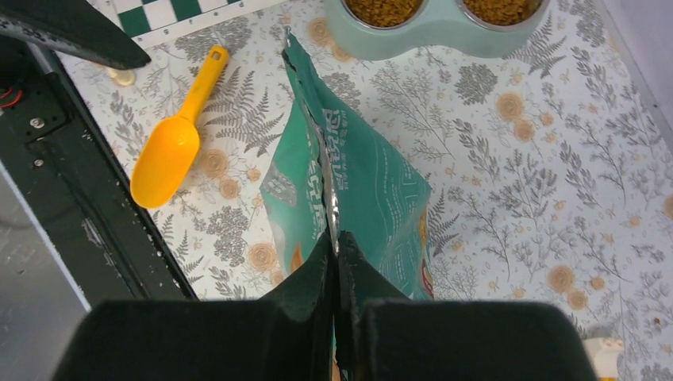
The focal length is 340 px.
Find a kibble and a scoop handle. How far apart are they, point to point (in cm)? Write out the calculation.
Kibble: at (386, 15), depth ≈ 44.7 cm
Scoop handle: at (216, 61), depth ≈ 45.2 cm
Offset in the image plane ≈ 23.2 cm
Depth offset = 45.2 − 44.7 = 0.5 cm
Distance = √(offset in the image plane² + depth offset²) = √(23.2² + 0.5²) = 23.2 cm
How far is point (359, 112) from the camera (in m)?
0.48
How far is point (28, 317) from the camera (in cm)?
47.3
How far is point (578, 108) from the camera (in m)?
0.49
